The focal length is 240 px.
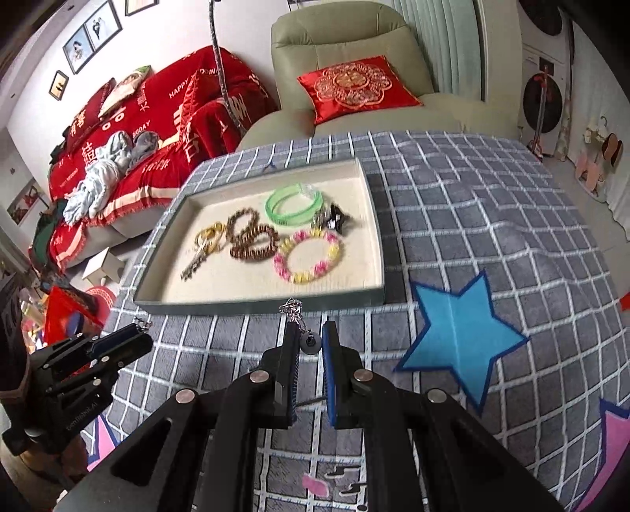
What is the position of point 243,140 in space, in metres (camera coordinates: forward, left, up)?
(0.696, 0.213, 0.421)

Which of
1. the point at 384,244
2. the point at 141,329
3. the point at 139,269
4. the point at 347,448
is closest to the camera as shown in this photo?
the point at 347,448

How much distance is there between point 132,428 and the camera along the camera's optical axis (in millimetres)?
175

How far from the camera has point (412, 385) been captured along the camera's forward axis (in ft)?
0.529

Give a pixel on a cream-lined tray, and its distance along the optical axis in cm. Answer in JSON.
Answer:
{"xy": [256, 306], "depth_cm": 21.3}

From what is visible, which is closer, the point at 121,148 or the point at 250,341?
the point at 250,341

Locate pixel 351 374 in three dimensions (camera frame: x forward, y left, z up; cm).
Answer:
(8.2, -1.6, -3.9)

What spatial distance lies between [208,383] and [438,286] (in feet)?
0.776

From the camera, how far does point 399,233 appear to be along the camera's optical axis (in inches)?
9.89

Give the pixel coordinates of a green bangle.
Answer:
(293, 204)

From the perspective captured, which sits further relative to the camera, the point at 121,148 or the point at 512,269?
the point at 121,148

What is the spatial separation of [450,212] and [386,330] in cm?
17.0

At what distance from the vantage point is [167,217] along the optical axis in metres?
0.395

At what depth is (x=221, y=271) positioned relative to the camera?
0.276 metres

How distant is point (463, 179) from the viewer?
0.279 metres

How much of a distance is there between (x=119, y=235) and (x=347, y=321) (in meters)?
1.618

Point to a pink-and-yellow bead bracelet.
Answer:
(309,256)

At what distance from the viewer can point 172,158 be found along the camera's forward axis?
91.1cm

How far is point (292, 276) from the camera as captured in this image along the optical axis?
24.1 centimetres

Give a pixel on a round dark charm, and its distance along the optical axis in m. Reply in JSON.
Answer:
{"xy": [310, 342], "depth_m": 0.126}

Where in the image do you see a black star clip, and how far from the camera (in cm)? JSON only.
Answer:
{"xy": [334, 221], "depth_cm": 25.9}

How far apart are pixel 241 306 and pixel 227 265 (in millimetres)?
82
